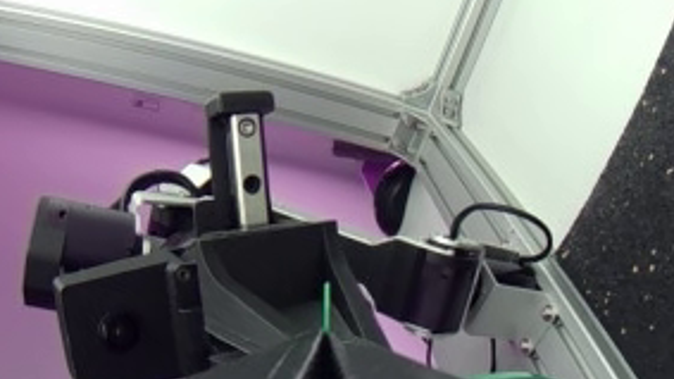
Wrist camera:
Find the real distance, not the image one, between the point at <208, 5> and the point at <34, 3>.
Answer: 0.26 m.
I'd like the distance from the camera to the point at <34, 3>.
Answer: 0.65 m.
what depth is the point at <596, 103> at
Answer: 0.48 m.
